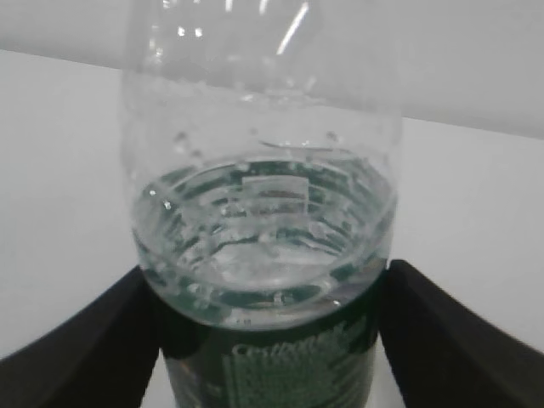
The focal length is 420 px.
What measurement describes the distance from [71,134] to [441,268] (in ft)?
0.922

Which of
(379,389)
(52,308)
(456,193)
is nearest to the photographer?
(379,389)

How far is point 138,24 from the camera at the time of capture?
1.434 feet

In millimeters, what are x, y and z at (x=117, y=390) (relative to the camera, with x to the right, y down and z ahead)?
(-31, 40, 84)

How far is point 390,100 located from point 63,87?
314mm

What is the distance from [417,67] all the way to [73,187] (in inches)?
10.90

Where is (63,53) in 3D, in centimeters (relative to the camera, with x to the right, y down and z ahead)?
(-26.0, -16.7, 52.0)

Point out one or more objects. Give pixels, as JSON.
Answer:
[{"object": "water", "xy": [264, 246]}]

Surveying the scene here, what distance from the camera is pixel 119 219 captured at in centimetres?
23.7

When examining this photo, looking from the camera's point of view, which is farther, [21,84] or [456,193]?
[21,84]

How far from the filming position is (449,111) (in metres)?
0.353

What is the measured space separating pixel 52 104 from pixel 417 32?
319 mm

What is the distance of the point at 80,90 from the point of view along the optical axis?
404 millimetres

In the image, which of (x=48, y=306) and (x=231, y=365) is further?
(x=48, y=306)

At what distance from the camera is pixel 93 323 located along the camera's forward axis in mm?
82

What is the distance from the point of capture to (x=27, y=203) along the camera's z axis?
25.3cm

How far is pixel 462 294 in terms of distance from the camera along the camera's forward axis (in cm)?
18.6

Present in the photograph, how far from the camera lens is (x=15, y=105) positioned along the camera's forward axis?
0.380 m
